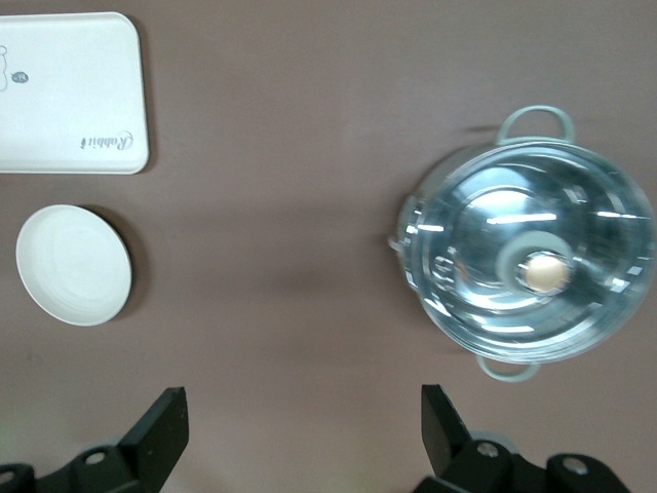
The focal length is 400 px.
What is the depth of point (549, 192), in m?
0.467
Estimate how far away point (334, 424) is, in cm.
65.4
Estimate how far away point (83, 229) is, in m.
0.636
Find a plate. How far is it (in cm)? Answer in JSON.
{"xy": [72, 257], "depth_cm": 65.1}
